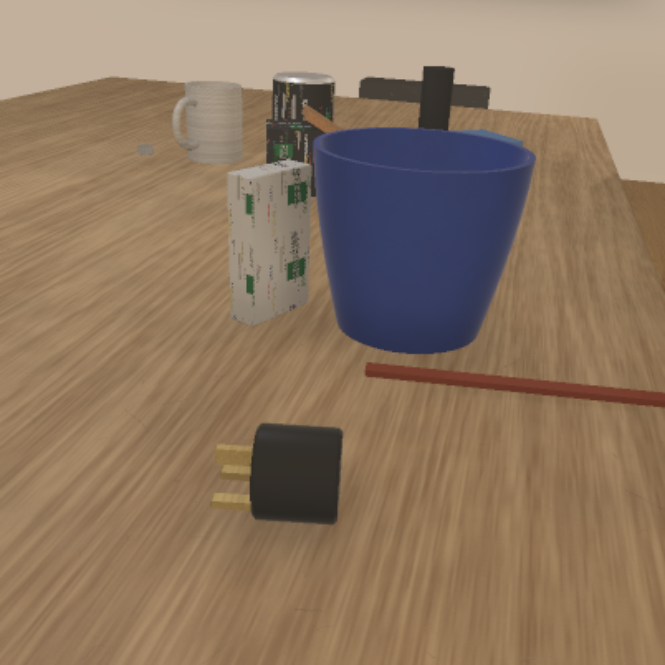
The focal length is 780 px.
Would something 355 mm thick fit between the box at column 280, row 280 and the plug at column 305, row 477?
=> nope
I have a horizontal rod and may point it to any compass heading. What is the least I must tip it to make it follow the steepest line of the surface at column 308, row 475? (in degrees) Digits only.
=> 65
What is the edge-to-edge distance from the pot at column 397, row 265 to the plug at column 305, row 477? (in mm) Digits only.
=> 153
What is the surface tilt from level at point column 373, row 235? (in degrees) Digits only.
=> 82
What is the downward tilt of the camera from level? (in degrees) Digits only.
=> 24
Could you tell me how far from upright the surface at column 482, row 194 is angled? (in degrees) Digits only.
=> 4
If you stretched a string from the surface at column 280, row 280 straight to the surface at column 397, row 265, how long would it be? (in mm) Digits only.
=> 108
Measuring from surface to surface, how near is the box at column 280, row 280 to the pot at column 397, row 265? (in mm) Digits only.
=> 9
